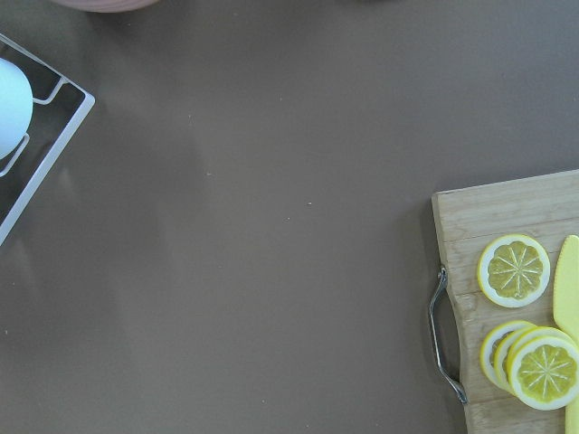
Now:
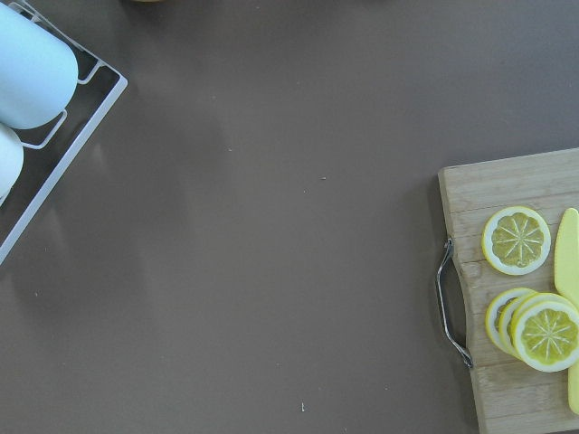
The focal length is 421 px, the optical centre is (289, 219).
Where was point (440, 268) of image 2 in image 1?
[433, 299]
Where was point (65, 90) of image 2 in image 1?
[18, 124]
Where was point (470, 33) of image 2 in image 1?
[468, 42]
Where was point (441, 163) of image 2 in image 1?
[435, 185]
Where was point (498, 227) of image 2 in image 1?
[495, 257]
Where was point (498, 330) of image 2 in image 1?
[493, 365]
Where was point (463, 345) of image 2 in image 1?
[457, 380]
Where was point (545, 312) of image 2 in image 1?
[543, 348]
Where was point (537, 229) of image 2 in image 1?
[536, 258]
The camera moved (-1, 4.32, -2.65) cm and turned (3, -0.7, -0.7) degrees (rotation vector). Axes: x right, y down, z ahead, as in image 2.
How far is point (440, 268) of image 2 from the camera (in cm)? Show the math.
Same point in image 1: (433, 299)
Lens distortion: small
With the camera's turn undone = (433, 299) rotated by (-3, 0.7, 0.7) degrees = (439, 324)
Parallax in y = 324 - 268 = 56 px
Pixels from centre = 324 - 219 = 105 px
Depth = (focal length * move down - pixels from centre * move ahead) / parallax = (421 * 4.32 - 105 * (-2.65)) / 56 = (1818.72 - (-278.25)) / 56 = 2096.97 / 56 = 37.4 cm
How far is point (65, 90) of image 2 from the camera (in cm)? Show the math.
Same point in image 1: (18, 124)
Lens distortion: small
With the camera's turn undone = (18, 124) rotated by (-3, 0.7, 0.7) degrees = (29, 144)
Parallax in y = 144 - 90 = 54 px
Pixels from centre = 144 - 219 = -75 px
Depth = (focal length * move down - pixels from centre * move ahead) / parallax = (421 * 4.32 - (-75) * (-2.65)) / 54 = (1818.72 - 198.75) / 54 = 1619.97 / 54 = 30.0 cm
